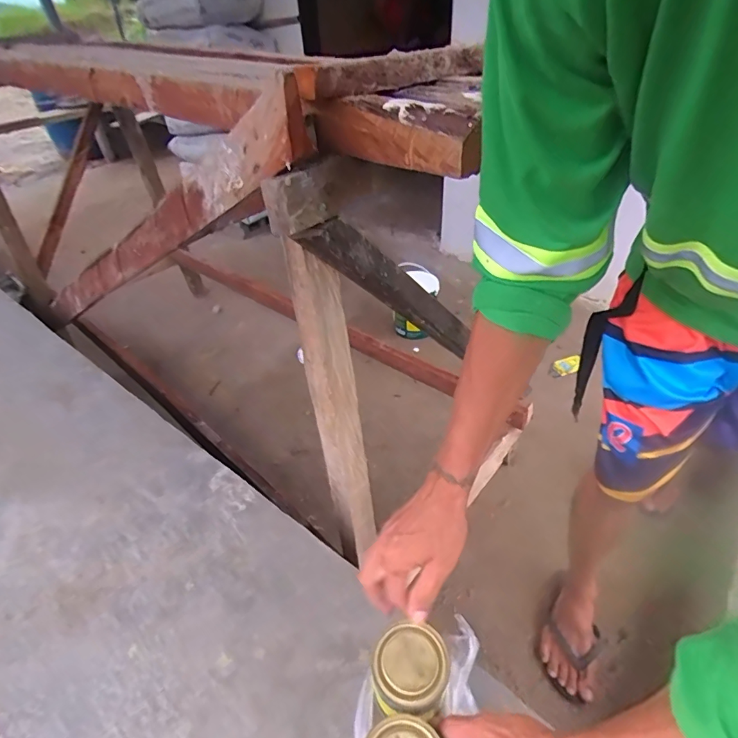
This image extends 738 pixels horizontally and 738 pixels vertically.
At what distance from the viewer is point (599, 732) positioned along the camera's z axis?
0.304 meters

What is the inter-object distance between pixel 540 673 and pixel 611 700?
140 millimetres

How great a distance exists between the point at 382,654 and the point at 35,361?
34.21 inches

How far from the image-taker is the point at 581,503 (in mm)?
780

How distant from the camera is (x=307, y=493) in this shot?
1195 millimetres

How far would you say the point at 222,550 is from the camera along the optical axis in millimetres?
595

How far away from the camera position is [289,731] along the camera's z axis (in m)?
0.444

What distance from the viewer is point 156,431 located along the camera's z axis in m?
0.752

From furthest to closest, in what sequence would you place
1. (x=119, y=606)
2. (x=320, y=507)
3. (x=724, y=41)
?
(x=320, y=507) > (x=119, y=606) > (x=724, y=41)

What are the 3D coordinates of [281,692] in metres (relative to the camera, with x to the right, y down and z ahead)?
(-0.092, 0.340, 0.471)

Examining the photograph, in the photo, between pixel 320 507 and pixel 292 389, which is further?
pixel 292 389

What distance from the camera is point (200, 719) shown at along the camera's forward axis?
1.487 ft

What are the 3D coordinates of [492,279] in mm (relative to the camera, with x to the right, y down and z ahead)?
(115, -83, 417)

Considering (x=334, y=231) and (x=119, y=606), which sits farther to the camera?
(x=119, y=606)

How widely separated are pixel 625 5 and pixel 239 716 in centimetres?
63.0

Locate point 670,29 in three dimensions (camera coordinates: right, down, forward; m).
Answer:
(0.144, -0.162, 0.213)

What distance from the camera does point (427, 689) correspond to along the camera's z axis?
1.324 ft

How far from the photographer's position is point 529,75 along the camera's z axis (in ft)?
0.854

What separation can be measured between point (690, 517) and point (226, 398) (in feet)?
4.278

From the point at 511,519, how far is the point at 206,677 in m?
0.857

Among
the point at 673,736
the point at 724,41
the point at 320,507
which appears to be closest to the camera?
the point at 724,41

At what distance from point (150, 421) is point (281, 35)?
2.312 m

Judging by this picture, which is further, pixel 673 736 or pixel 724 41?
pixel 673 736
